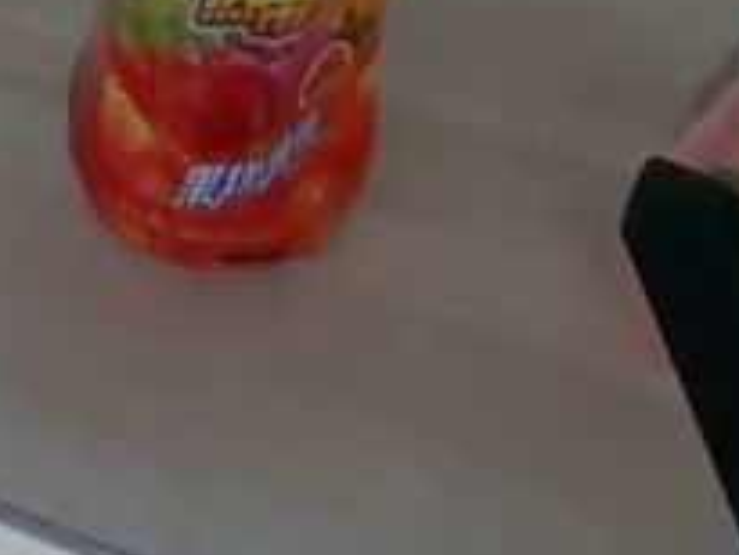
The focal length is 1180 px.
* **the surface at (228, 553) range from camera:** 21.4 cm
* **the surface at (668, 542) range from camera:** 23.2 cm
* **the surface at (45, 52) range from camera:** 28.3 cm
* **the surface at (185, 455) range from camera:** 22.4 cm
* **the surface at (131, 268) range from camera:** 24.7 cm
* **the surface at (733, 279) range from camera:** 11.5 cm
